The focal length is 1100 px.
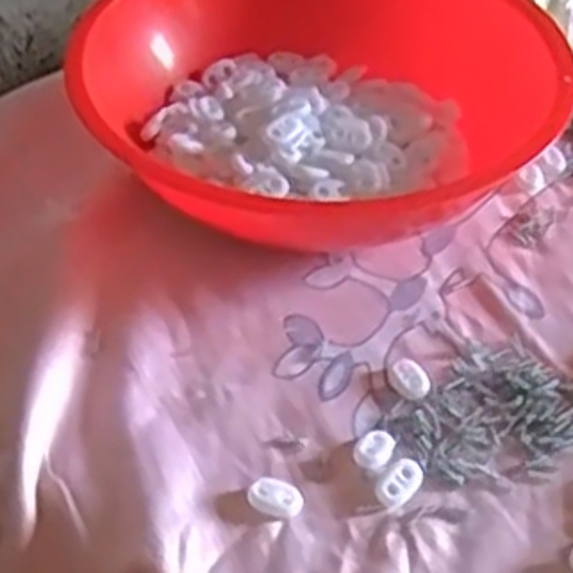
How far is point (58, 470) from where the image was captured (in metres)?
0.461

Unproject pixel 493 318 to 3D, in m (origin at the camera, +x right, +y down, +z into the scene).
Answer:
(0.100, 0.016, 0.533)

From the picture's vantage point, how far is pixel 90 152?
0.599 m

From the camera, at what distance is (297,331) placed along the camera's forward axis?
1.714ft

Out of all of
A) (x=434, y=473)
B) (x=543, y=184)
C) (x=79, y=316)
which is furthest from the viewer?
(x=543, y=184)

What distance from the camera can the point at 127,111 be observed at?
0.586 metres

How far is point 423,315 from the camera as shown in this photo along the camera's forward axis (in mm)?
533

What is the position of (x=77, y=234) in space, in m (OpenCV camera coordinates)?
(-0.106, -0.026, 0.557)

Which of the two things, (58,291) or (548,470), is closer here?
(548,470)

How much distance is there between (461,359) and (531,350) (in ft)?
0.112

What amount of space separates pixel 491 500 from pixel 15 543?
19.8 cm

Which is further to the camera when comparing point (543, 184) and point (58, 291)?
point (543, 184)

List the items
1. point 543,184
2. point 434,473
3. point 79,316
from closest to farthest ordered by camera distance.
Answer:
point 434,473 → point 79,316 → point 543,184

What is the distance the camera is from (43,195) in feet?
1.894

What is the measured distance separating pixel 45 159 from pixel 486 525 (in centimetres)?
30.9

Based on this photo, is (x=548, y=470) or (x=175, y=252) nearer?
(x=548, y=470)

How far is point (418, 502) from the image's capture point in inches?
17.80

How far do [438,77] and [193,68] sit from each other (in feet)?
0.467

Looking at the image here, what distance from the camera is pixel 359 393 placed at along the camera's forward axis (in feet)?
1.636

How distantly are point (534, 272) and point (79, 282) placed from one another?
0.745 ft

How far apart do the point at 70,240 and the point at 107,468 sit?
142 mm

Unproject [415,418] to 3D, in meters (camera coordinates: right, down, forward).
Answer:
(0.056, 0.058, 0.483)

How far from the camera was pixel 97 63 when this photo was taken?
571 mm
